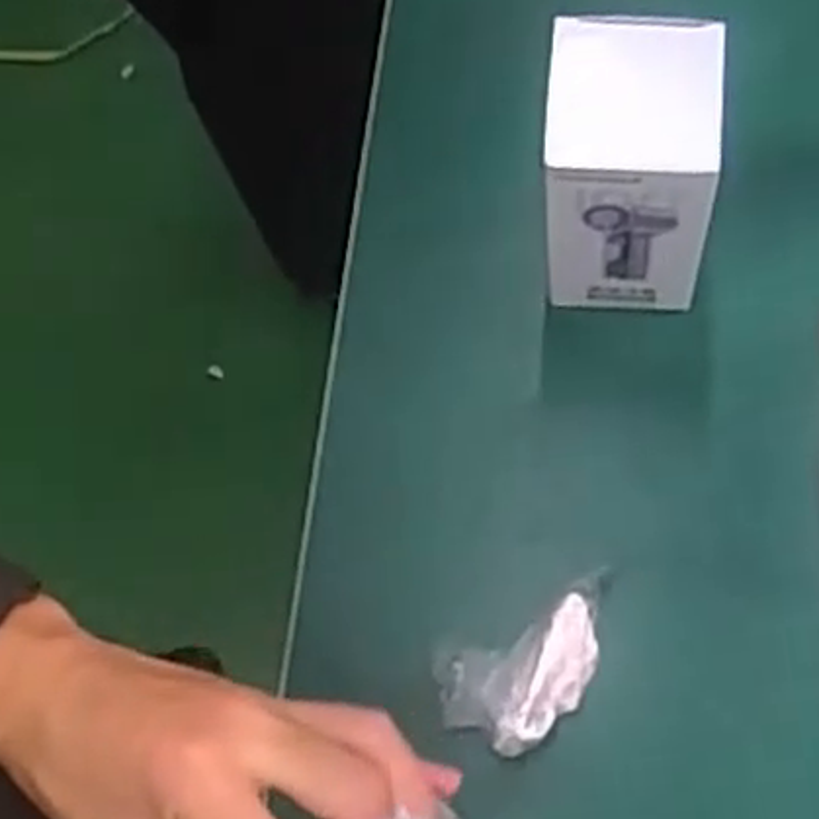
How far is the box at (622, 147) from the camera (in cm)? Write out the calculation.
Edges: (637, 19), (628, 310)
Real size ~ 13.6 cm
Size in pixels = sqrt((637 - 628)**2 + (310 - 19)**2) = 291 px
Focal length ~ 1380 px
Distance from the camera = focal length * real size / size in pixels = 1380 * 13.6 / 291 = 64.5 cm
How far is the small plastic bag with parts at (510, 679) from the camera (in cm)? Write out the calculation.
Edges: (447, 728), (602, 575)
Real size ~ 10.1 cm
Size in pixels = sqrt((602 - 447)**2 + (728 - 575)**2) = 218 px
Distance from the camera = focal length * real size / size in pixels = 1380 * 10.1 / 218 = 63.9 cm
